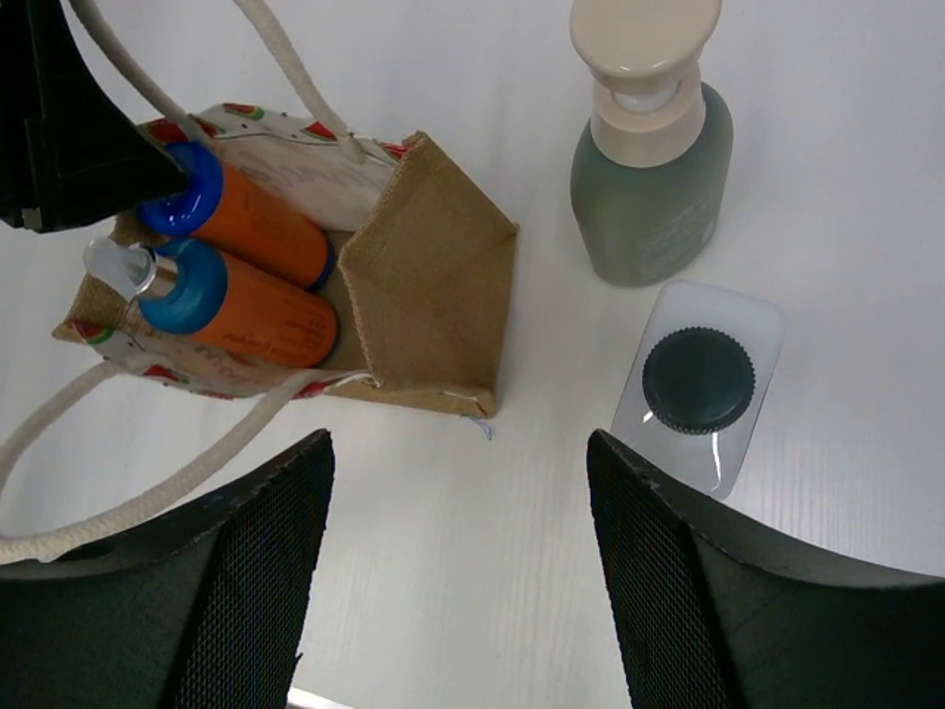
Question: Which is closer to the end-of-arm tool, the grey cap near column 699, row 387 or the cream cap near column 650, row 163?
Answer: the grey cap

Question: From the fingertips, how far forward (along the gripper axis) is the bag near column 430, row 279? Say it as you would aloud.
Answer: sixteen centimetres

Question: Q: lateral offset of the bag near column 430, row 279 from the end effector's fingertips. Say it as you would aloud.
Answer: left: two centimetres

